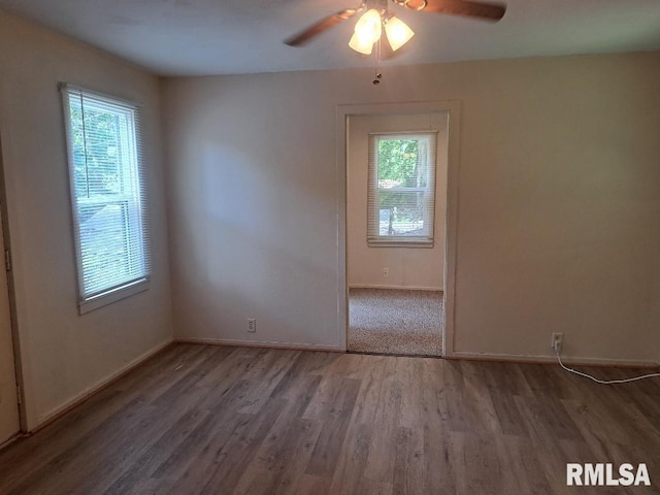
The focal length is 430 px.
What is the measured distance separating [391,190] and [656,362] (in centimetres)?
345

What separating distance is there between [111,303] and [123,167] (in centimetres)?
105

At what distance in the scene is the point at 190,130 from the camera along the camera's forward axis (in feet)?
12.4

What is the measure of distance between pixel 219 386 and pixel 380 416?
1.22m

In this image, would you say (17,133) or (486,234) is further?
(486,234)

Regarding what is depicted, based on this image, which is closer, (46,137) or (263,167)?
(46,137)

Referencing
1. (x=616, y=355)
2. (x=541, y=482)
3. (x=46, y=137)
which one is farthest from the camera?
(x=616, y=355)

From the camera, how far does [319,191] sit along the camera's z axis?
12.0 ft

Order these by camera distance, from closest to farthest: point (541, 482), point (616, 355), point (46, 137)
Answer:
point (541, 482), point (46, 137), point (616, 355)

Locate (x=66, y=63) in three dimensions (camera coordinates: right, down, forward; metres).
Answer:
(-1.70, -1.19, 2.77)

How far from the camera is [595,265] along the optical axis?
3.35m

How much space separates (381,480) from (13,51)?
3067 millimetres

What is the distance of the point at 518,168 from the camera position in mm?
3348

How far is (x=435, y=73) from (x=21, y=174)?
2.93 metres

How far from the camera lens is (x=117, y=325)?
3.30 m

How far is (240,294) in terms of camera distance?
3924 millimetres

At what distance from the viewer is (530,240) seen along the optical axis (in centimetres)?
341

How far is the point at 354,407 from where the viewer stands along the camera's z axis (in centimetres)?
286

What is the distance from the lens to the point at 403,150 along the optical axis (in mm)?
5723

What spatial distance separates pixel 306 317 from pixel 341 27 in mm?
2346

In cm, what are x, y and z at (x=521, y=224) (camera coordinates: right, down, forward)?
(152, -18, 340)

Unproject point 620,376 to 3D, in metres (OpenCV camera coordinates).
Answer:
(2.20, 0.98, 3.25)
